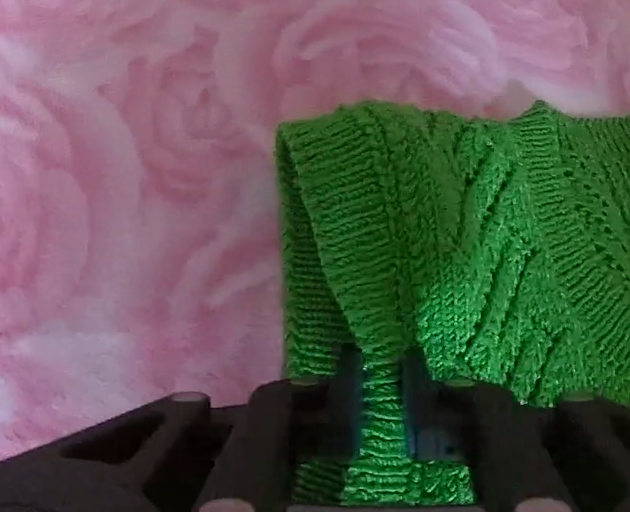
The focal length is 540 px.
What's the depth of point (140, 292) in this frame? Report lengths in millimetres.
171 mm
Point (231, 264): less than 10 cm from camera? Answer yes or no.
No
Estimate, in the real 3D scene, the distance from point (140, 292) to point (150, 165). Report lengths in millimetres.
50 mm
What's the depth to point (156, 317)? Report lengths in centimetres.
16.8 cm
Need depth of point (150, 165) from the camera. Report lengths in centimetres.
19.2 cm
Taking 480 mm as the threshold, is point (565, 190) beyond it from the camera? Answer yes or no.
No
